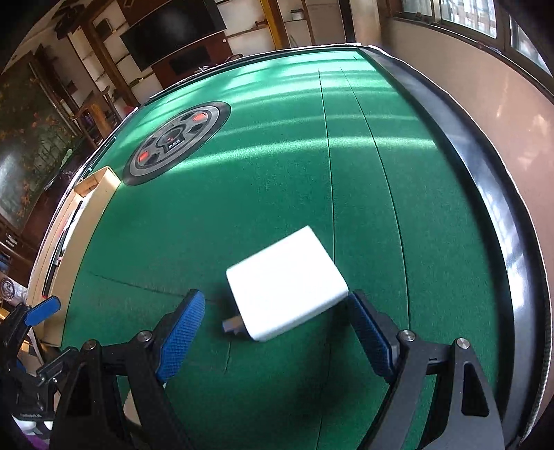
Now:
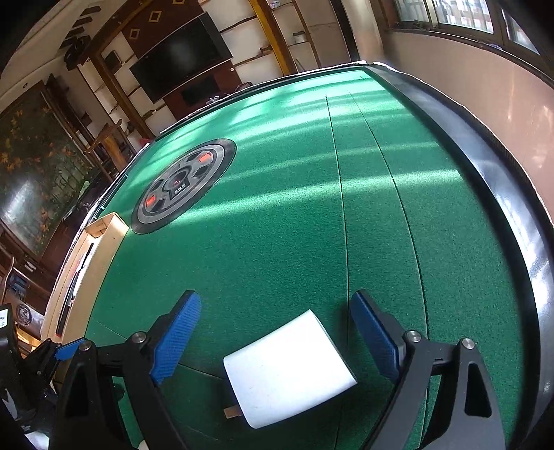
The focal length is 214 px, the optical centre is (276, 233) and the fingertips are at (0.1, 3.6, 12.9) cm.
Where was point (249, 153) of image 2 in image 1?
[243, 113]
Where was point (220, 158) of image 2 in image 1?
[215, 117]
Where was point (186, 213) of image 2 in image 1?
[181, 163]
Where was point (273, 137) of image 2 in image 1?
[266, 101]
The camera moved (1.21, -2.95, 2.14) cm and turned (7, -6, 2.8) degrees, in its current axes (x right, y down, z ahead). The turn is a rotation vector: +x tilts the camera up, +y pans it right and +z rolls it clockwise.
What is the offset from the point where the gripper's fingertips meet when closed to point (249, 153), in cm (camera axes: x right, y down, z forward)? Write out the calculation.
Same point in image 1: (243, 113)
Lens distortion: too large to triangulate
Depth ≈ 28.5 cm
Right of the camera ≈ -3.9 cm
Down from the camera ≈ -11.4 cm
Offset = (right, down, depth) - fingertips = (-3.9, -11.4, 28.5) - (0.1, 3.6, 12.9) = (-4.0, -15.0, 15.6) cm
Would closing now pinch that exact spot? no
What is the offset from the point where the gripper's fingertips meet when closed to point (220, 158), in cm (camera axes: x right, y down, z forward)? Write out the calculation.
Same point in image 1: (215, 117)
Lens distortion: too large to triangulate
Depth ≈ 31.1 cm
Right of the camera ≈ -8.7 cm
Down from the camera ≈ -11.7 cm
Offset = (right, down, depth) - fingertips = (-8.7, -11.7, 31.1) - (0.1, 3.6, 12.9) = (-8.8, -15.3, 18.2) cm
Would closing now pinch that exact spot? no
